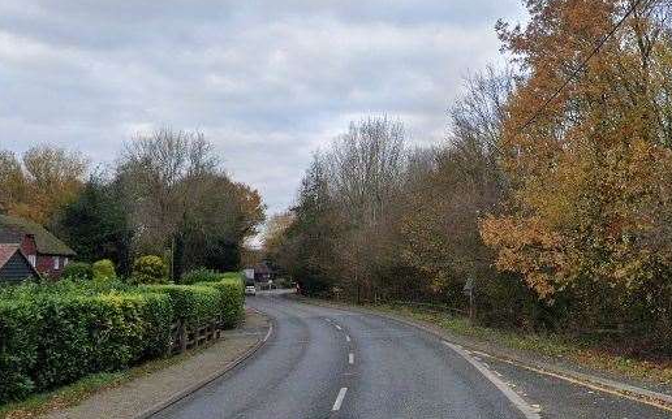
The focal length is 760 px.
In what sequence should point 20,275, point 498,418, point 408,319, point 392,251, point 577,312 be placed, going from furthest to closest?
point 392,251, point 408,319, point 20,275, point 577,312, point 498,418

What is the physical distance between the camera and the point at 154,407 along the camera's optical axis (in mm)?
13273

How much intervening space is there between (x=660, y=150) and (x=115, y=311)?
45.6 ft

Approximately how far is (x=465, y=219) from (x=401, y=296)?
26.6m

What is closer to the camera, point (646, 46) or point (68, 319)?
point (68, 319)

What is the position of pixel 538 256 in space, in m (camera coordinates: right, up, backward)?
(6.14, -1.44, -23.10)

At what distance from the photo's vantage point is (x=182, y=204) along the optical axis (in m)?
64.5

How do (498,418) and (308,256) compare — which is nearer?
(498,418)

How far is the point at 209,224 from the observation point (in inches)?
2678

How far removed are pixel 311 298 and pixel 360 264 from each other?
16614 mm

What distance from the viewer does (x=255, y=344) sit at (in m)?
28.7

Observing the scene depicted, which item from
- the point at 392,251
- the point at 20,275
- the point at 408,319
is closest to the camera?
the point at 20,275

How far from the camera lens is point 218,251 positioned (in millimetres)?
73378

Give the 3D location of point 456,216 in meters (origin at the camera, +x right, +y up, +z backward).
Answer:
(5.43, -0.32, -34.31)

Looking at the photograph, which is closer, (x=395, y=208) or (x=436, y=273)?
(x=436, y=273)

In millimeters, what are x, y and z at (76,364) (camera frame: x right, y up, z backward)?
(-5373, -3217, -15771)

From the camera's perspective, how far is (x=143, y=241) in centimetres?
6074

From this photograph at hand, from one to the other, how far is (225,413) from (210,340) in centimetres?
1728

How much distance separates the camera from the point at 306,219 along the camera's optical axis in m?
75.8

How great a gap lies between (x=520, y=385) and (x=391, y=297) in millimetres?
45525

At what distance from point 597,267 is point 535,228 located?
231 centimetres

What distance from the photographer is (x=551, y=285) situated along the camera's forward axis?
916 inches

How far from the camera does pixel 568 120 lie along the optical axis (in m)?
23.5
